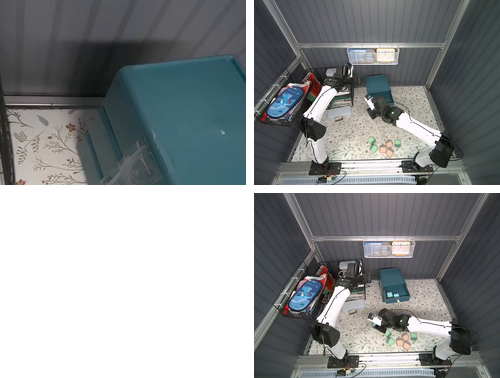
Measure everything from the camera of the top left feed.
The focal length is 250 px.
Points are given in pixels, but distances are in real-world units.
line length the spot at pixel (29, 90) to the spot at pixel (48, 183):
7.7 in
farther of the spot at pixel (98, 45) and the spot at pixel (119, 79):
the spot at pixel (98, 45)
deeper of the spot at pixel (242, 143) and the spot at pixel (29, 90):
the spot at pixel (29, 90)
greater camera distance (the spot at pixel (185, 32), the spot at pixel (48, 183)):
the spot at pixel (185, 32)
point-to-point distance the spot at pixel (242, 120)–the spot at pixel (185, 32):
9.0 in
